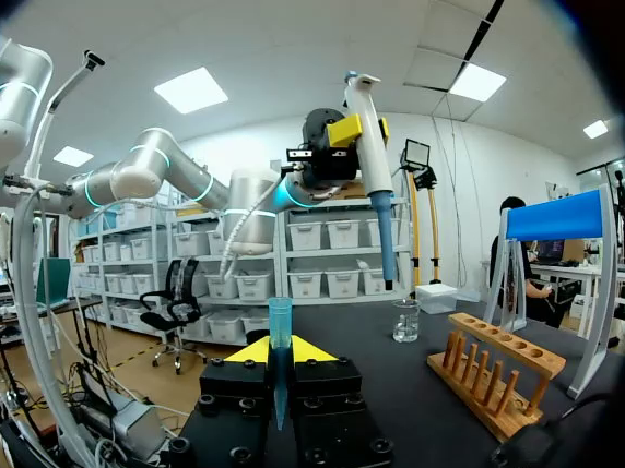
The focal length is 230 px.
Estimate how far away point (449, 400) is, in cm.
19.4
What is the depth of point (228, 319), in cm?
211.1
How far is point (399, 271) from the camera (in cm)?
216.7
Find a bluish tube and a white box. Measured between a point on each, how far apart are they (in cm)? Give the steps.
Bluish tube: pixel (380, 199), depth ≈ 18.3 cm
White box: pixel (305, 235), depth ≈ 195.9 cm
Difference across the image ≈ 16.5 cm
Depth difference = 195.9 - 18.3 = 177.6 cm
Total distance = √(difference across the image² + depth difference²) = √(16.5² + 177.6²) = 178.4 cm
